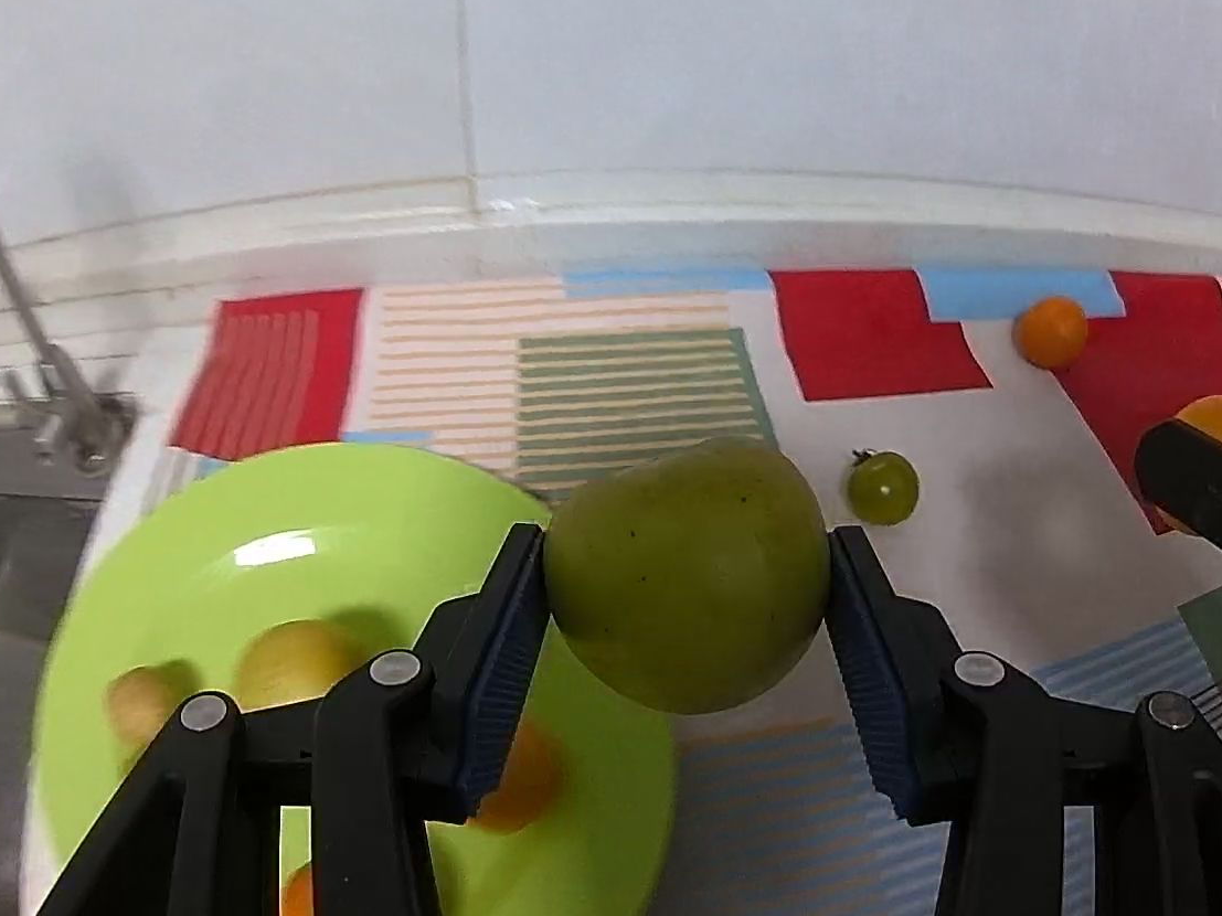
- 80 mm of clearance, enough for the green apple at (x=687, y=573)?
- Yep.
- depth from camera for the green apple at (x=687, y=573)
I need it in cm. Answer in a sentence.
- The distance between the lens and the green apple at (x=687, y=573) is 9.6 cm.
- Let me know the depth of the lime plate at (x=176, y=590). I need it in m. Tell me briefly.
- The lime plate at (x=176, y=590) sits 0.187 m from the camera.
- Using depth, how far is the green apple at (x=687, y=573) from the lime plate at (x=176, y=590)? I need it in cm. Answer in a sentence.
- The actual distance between the green apple at (x=687, y=573) and the lime plate at (x=176, y=590) is close to 21.3 cm.
